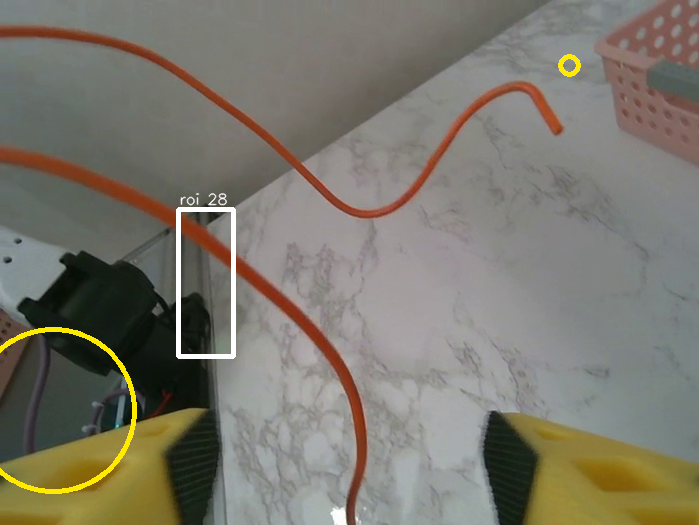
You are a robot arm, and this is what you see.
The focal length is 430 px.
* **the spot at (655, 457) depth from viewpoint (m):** 0.070
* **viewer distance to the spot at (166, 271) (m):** 0.601
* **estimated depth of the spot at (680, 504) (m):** 0.058
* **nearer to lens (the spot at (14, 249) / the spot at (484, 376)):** spot at (484, 376)
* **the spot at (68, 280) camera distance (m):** 0.349
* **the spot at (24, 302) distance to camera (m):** 0.327
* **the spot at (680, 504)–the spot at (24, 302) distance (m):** 0.398
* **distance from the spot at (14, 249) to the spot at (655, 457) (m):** 0.414
